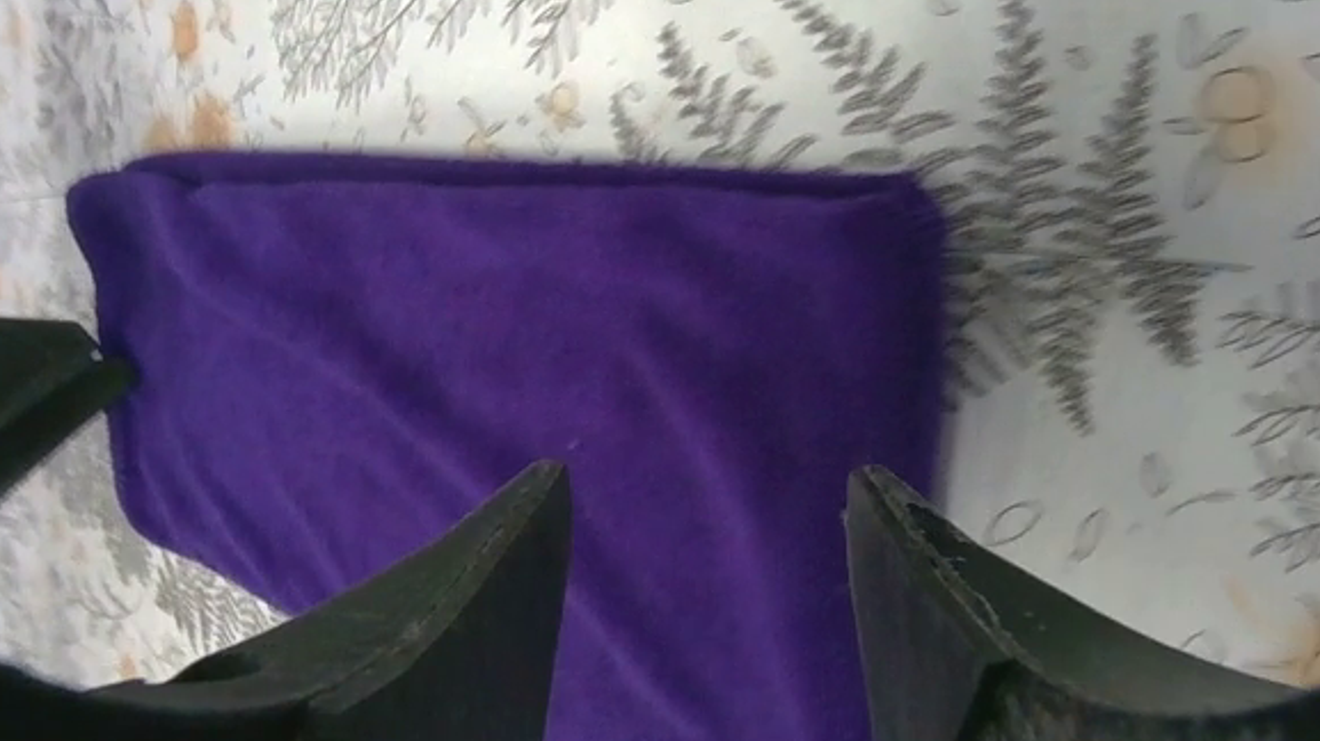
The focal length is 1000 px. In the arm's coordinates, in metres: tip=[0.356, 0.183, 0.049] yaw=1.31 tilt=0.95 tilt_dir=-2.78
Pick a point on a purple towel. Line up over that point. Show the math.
Purple towel: at (401, 325)
Spot straight below the gripper: (853, 433)
Offset right in the picture: about -0.138 m
Offset up in the picture: about 0.010 m
Picture right, in the arm's axes = (cos(yaw), sin(yaw)) = (cos(1.31), sin(1.31)) = (0.258, 0.966)
Picture up, in the arm's axes = (-sin(yaw), cos(yaw)) = (-0.966, 0.258)
Move = offset right * picture right + offset up * picture up = -0.138 * (0.258, 0.966) + 0.010 * (-0.966, 0.258) = (-0.045, -0.131) m
Goal = tip + move = (0.356, 0.183) + (-0.045, -0.131) = (0.311, 0.052) m
Length of the move = sqrt((-0.045)^2 + (-0.131)^2) = 0.139 m
Lined up before the move (within 0.02 m)? 0.139 >= 0.02, so no
